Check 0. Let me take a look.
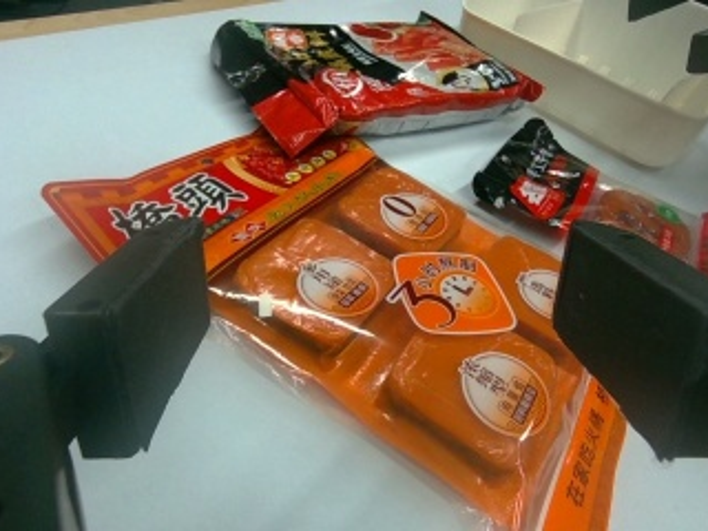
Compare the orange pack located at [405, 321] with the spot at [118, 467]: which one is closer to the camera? spot at [118, 467]
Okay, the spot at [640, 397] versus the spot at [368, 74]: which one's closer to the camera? spot at [640, 397]
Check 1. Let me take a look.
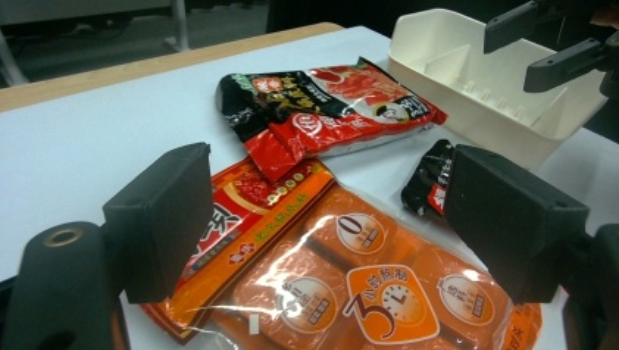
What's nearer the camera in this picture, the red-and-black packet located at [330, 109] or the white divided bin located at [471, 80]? red-and-black packet
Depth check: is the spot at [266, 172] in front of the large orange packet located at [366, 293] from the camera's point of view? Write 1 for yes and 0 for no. 0
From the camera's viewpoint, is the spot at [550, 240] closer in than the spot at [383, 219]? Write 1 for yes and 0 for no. 1
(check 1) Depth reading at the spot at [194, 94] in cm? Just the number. 35.7
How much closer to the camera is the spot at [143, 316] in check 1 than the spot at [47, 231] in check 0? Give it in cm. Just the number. 3.9
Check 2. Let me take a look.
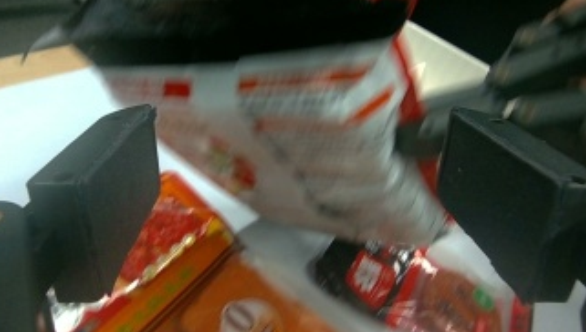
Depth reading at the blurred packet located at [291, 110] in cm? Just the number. 14.9
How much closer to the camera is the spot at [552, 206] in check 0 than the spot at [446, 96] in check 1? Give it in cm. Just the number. 7.7
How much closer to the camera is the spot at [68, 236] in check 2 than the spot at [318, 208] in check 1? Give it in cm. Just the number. 17.5
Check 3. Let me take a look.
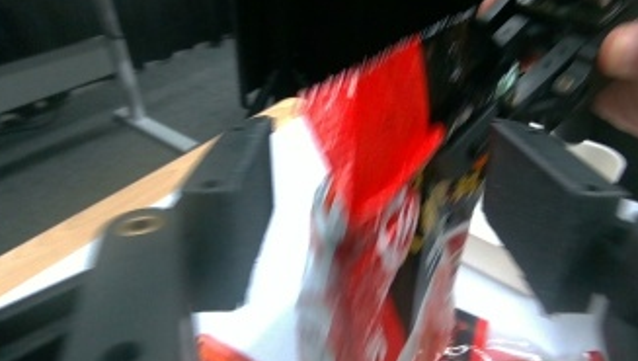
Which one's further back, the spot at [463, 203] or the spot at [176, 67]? spot at [176, 67]
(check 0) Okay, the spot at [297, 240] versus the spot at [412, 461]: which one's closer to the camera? spot at [412, 461]
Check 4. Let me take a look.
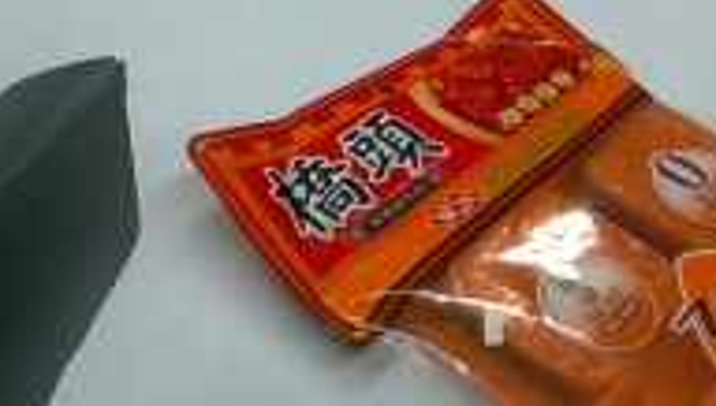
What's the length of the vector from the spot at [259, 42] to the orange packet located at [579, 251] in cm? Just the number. 16.4
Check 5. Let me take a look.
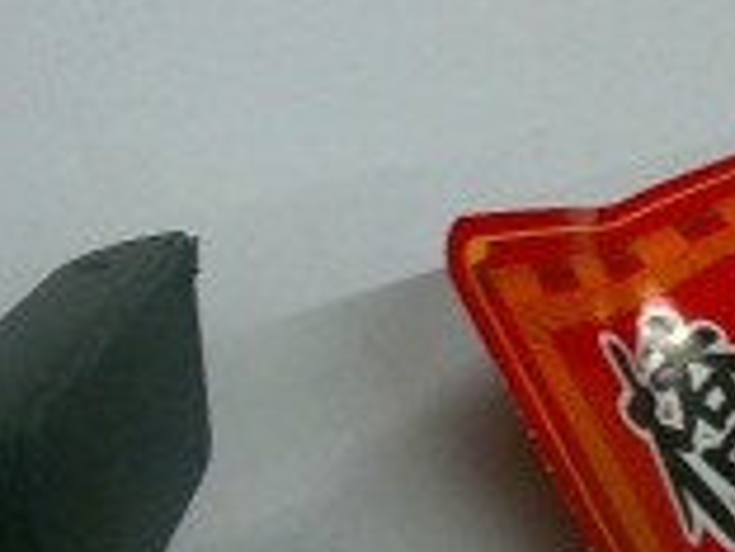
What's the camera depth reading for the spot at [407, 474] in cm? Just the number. 12.7
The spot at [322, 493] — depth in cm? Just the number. 12.3
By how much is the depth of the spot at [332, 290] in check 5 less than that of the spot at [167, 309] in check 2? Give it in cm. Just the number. 8.9
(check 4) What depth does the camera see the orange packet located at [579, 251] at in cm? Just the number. 24.9
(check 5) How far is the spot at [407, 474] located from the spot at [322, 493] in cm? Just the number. 1.1
